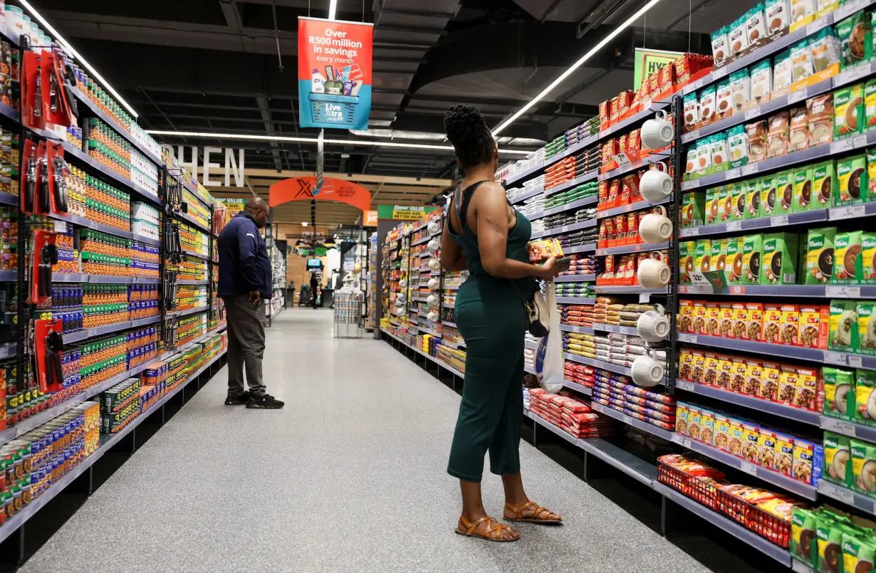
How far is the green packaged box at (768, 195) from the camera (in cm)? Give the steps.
Endpoints: (769, 174), (766, 216)
True size ≈ 16.4 cm
Size in the image = sqrt((769 - 766)^2 + (216 - 174)^2) = 42 px
Focal length ≈ 600 px
Distance from the camera = focal length * true size / size in the image = 600 * 16.4 / 42 = 234.3 cm
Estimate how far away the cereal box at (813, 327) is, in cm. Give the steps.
Endpoints: (813, 305), (813, 347)
True size ≈ 15.1 cm
Size in the image = 347 - 305 = 42 px
Distance from the camera = focal length * true size / size in the image = 600 * 15.1 / 42 = 215.7 cm
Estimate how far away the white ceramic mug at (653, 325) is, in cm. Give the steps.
Endpoints: (657, 304), (657, 342)
True size ≈ 18.1 cm
Size in the image = 342 - 304 = 38 px
Distance from the camera = focal length * true size / size in the image = 600 * 18.1 / 38 = 285.8 cm
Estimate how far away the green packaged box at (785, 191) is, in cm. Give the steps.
Endpoints: (786, 170), (782, 214)
True size ≈ 16.7 cm
Size in the image = sqrt((786 - 782)^2 + (214 - 170)^2) = 44 px
Distance from the camera = focal length * true size / size in the image = 600 * 16.7 / 44 = 227.7 cm
